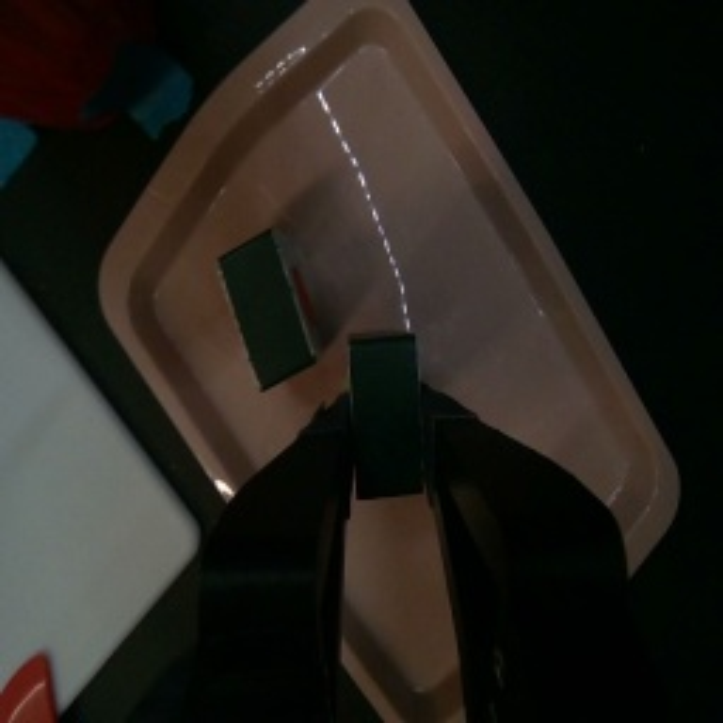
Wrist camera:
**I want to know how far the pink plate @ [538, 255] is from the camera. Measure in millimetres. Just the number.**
173

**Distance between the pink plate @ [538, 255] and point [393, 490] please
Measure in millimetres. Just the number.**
96

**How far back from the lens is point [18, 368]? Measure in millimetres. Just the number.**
177

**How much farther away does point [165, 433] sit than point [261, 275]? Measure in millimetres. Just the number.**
41

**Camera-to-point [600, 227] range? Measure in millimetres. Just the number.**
182

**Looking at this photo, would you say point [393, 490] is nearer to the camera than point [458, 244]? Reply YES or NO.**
YES.

